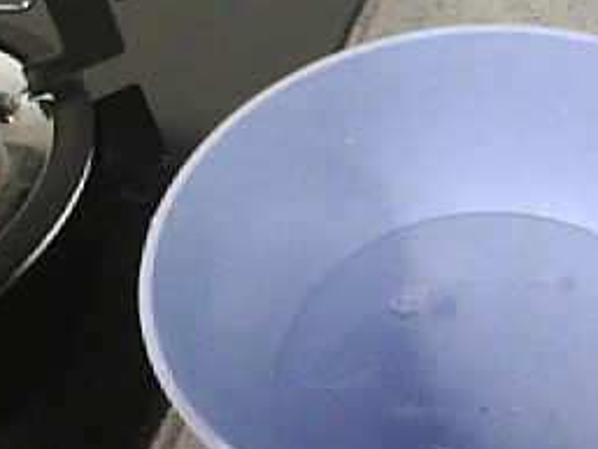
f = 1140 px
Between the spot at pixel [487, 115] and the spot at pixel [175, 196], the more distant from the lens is the spot at pixel [487, 115].
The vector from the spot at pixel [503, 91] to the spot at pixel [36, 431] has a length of 16.1 cm.
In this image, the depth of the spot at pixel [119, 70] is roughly 43.0 cm.
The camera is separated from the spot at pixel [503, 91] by 31.1 cm.
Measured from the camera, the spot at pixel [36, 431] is 32.5 cm away.
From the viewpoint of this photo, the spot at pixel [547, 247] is 32.0 cm away.
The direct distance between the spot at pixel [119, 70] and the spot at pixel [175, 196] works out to 16.7 cm.
